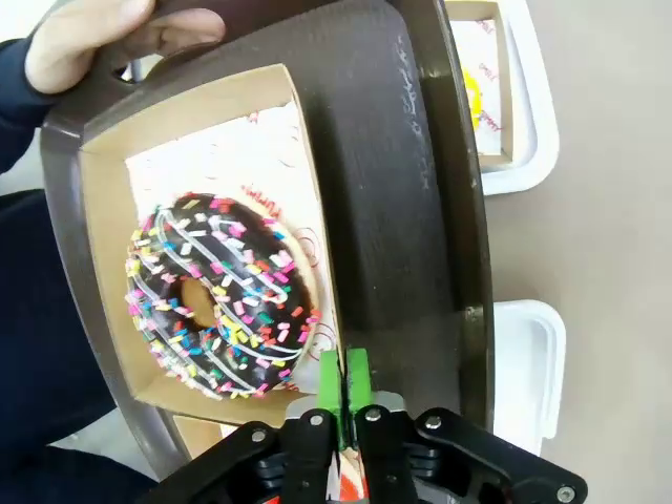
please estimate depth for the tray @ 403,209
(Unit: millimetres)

158 millimetres

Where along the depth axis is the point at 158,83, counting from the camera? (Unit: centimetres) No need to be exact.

19 centimetres

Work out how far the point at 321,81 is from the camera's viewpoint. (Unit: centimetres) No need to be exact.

15 centimetres

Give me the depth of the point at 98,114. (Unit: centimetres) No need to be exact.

21 centimetres

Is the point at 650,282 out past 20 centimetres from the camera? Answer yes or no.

Yes

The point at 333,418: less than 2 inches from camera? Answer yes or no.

No

